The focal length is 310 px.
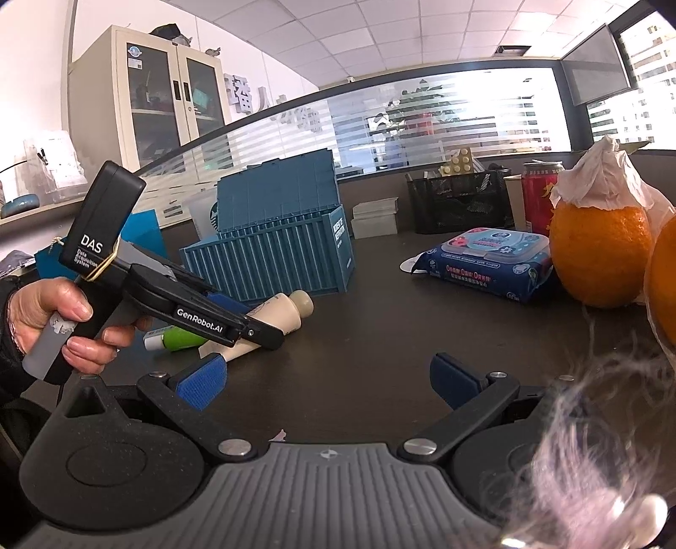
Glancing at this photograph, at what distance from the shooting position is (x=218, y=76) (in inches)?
59.04

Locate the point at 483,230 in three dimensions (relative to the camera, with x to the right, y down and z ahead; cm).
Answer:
(18.7, -5.9, 34.1)

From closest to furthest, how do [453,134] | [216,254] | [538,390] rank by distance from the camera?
[538,390] < [216,254] < [453,134]

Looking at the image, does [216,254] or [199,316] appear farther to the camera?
[216,254]

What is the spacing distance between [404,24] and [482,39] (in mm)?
1341

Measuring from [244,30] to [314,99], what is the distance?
2.770m

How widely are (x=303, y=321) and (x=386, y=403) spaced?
163 mm

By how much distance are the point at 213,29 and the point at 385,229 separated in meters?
2.810

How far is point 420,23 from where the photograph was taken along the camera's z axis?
2.658 m

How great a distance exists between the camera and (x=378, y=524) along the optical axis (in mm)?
37

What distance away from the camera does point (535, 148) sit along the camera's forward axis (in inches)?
20.96

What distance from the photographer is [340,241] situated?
1.310 feet

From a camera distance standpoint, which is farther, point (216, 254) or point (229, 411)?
point (216, 254)

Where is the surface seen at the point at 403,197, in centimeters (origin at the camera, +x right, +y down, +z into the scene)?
(16.6, -17.8, 65.2)

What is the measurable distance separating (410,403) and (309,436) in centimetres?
6.1

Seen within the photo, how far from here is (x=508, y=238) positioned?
0.290 meters

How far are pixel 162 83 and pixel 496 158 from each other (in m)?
1.399

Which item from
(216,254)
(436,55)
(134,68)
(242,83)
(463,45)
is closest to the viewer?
(216,254)

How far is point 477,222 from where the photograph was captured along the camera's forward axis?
0.535m

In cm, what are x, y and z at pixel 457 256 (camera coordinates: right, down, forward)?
(13.5, -2.4, 30.5)

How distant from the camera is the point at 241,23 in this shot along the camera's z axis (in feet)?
7.128

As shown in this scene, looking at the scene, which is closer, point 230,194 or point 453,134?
point 230,194

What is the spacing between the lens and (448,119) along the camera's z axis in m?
0.580
